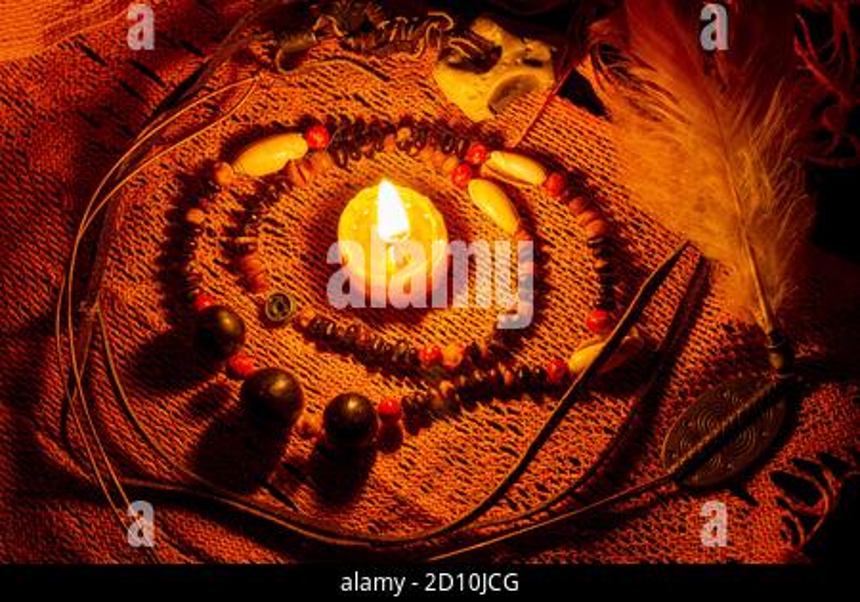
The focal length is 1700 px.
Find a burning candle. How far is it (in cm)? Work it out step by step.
Pixel: (392, 245)
Endpoints: (375, 186), (413, 302)
Apparent size = √((413 - 375)² + (302 - 186)²) = 122 px
Actual size ≈ 4.2 cm
Distance = focal length · actual size / apparent size = 1700 · 4.2 / 122 = 58.5 cm
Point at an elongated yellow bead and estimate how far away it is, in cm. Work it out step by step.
Pixel: (270, 153)
Endpoints: (234, 169), (306, 142)
Apparent size = √((306 - 234)² + (169 - 142)²) = 77 px
Actual size ≈ 2.8 cm
Distance = focal length · actual size / apparent size = 1700 · 2.8 / 77 = 61.8 cm
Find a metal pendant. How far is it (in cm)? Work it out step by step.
Pixel: (734, 440)
Endpoints: (667, 469), (782, 388)
Apparent size = √((782 - 667)² + (469 - 388)²) = 141 px
Actual size ≈ 4.7 cm
Distance = focal length · actual size / apparent size = 1700 · 4.7 / 141 = 56.7 cm
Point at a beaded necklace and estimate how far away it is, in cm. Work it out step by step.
Pixel: (356, 341)
Endpoints: (180, 272), (612, 287)
Apparent size = √((612 - 180)² + (287 - 272)²) = 432 px
Actual size ≈ 15.0 cm
Distance = focal length · actual size / apparent size = 1700 · 15.0 / 432 = 59.0 cm
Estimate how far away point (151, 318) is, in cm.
59.7
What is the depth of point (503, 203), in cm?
59.9
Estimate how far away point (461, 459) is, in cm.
57.9
